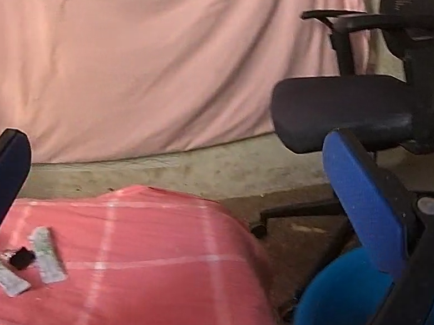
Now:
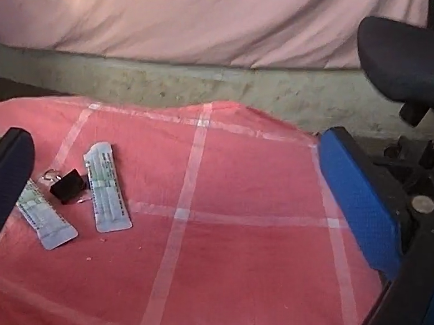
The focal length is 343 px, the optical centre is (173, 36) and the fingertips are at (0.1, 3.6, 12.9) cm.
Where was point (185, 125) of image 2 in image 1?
[99, 208]
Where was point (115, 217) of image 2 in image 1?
[54, 273]
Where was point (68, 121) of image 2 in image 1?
[16, 216]
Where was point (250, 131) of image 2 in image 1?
[150, 204]
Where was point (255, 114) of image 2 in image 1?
[155, 191]
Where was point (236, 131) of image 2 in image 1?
[139, 206]
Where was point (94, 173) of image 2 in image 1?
[36, 247]
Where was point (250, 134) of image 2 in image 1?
[151, 206]
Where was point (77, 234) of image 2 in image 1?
[29, 285]
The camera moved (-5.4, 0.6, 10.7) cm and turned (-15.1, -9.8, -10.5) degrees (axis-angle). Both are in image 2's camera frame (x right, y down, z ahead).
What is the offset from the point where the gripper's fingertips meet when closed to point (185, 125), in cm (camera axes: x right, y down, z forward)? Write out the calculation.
Same point in image 1: (99, 208)
Lens distortion: too large to triangulate
Depth ≈ 29.2 cm
Right of the camera ≈ 1.1 cm
Down from the camera ≈ 7.8 cm
From the fingertips = (right, down, depth) − fingertips = (1.1, 7.8, 29.2) − (0.1, 3.6, 12.9) = (1.0, 4.2, 16.3) cm
Would the fingertips close on that exact spot? no
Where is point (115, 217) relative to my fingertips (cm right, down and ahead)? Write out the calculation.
Same point in image 1: (54, 273)
Lens distortion: too large to triangulate
Depth ≈ 19.7 cm
Right of the camera ≈ -3.7 cm
Down from the camera ≈ 11.7 cm
From the fingertips = (right, down, depth) − fingertips = (-3.7, 11.7, 19.7) − (0.1, 3.6, 12.9) = (-3.8, 8.1, 6.8) cm
Would the fingertips close on that exact spot? no
